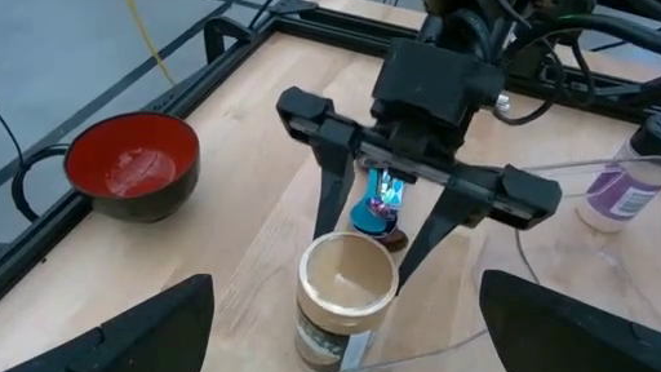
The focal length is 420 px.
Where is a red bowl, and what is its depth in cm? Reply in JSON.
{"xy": [131, 162], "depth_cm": 38.8}
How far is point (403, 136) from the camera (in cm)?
24.0
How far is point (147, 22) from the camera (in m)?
2.36
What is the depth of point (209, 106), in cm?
50.9
